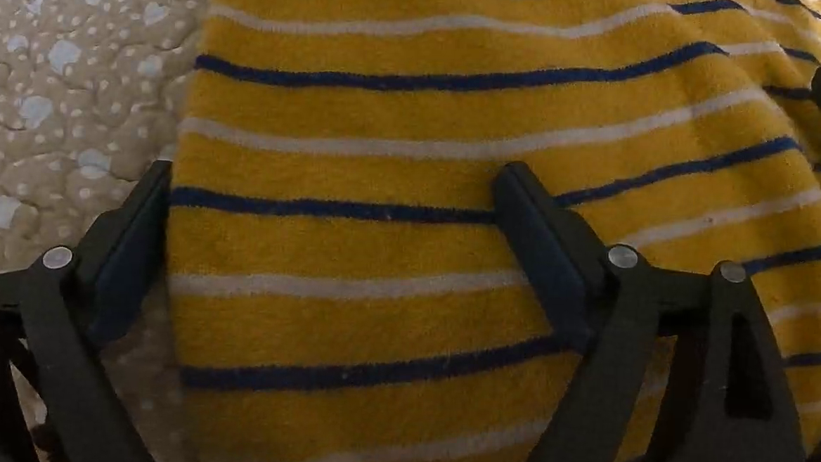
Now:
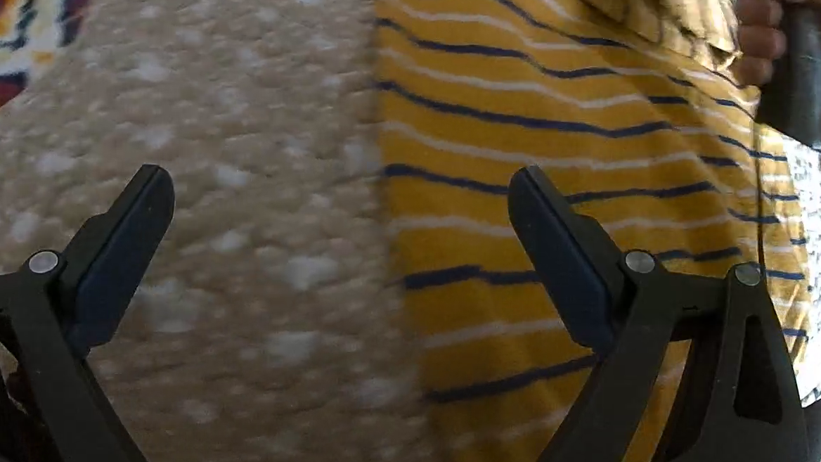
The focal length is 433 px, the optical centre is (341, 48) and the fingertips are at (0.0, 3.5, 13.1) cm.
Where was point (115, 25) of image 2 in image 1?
out of view
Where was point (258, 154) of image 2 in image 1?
[43, 180]
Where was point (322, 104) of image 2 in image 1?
[132, 101]
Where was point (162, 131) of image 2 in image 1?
out of view
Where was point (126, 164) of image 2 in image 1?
out of view
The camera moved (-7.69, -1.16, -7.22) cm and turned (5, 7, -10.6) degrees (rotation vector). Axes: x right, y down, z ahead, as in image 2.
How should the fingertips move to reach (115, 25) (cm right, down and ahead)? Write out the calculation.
Same point in image 1: out of view, so can't triangulate
Estimated depth: about 18.5 cm
Right of the camera: about -10.7 cm
Down from the camera: about -1.1 cm
From the fingertips = (right, down, depth) - fingertips = (-10.7, -1.1, 18.5) - (0.0, 3.5, 13.1) = (-10.7, -4.6, 5.4) cm
Between the fingers? no
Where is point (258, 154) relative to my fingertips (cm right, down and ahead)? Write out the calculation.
Same point in image 1: (43, 180)
Lens distortion: too large to triangulate
Estimated depth: about 15.9 cm
Right of the camera: about -3.2 cm
Down from the camera: about 4.0 cm
From the fingertips = (right, down, depth) - fingertips = (-3.2, 4.0, 15.9) - (0.0, 3.5, 13.1) = (-3.2, 0.5, 2.8) cm
Between the fingers? no
